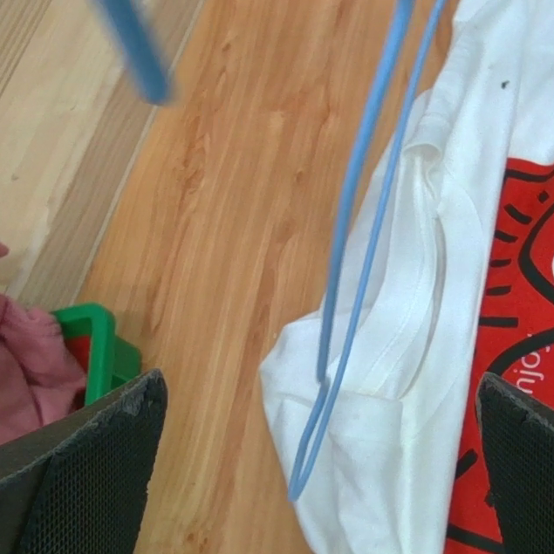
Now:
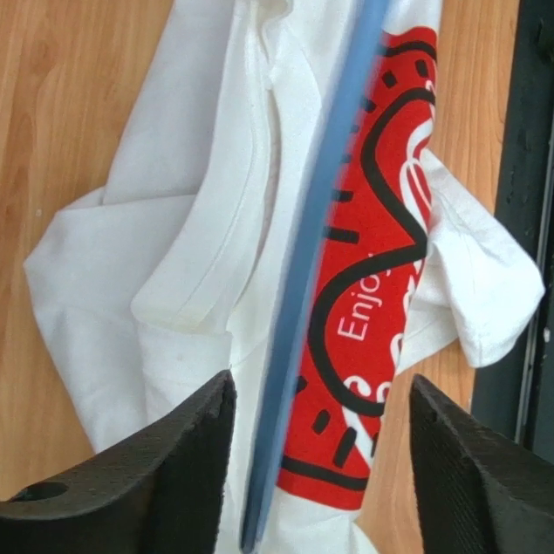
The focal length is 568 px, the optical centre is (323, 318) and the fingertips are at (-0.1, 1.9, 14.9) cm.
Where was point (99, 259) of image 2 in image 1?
[309, 357]
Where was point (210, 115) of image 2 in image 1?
[387, 247]
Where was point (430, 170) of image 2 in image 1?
out of view
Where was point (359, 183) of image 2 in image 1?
[516, 279]
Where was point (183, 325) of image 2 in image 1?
[362, 393]
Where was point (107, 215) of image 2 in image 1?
[316, 325]
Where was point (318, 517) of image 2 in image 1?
out of view
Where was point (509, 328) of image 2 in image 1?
out of view
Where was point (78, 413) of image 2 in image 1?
[288, 488]
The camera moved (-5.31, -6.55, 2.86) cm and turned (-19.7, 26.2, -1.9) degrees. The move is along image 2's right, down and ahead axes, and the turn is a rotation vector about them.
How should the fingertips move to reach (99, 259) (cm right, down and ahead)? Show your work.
In image 1: (309, 357)
Lens distortion: small
With the camera's turn undone = (309, 357) rotated by (19.7, -26.2, 1.9) degrees = (19, 140)
Disparity in y = 140 - 259 = -119 px
Pixels from centre = 140 - 318 = -178 px
Depth = (focal length × move down - pixels from centre × move ahead) / disparity = (568 × (-6.55) - (-178) × 2.86) / (-119) = (-3720.4 - (-509.08)) / (-119) = -3211.32 / (-119) = 27.0 cm
Right of the camera = (x - centre x) × depth / focal length = (99 - 323) × 27.0 / 568 = -10.6 cm
Down from the camera = (y - centre y) × depth / focal length = (259 - 318) × 27.0 / 568 = -2.8 cm
From the fingertips = (right, down, depth) - fingertips = (-10.6, -2.8, 27.0) - (-0.1, 1.9, 14.9) = (-10.5, -4.7, 12.1) cm
Between the fingers? no
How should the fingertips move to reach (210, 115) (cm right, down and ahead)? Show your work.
In image 1: (387, 247)
Lens distortion: small
With the camera's turn undone = (387, 247) rotated by (19.7, -26.2, 1.9) degrees = (114, 14)
Disparity in y = 14 - 115 = -101 px
Pixels from centre = 14 - 318 = -304 px
Depth = (focal length × move down - pixels from centre × move ahead) / disparity = (568 × (-6.55) - (-304) × 2.86) / (-101) = (-3720.4 - (-869.44)) / (-101) = -2850.96 / (-101) = 28.2 cm
Right of the camera = (x - centre x) × depth / focal length = (210 - 323) × 28.2 / 568 = -5.6 cm
Down from the camera = (y - centre y) × depth / focal length = (115 - 318) × 28.2 / 568 = -10.1 cm
From the fingertips = (right, down, depth) - fingertips = (-5.6, -10.1, 28.2) - (-0.1, 1.9, 14.9) = (-5.5, -12.0, 13.3) cm
Between the fingers? no
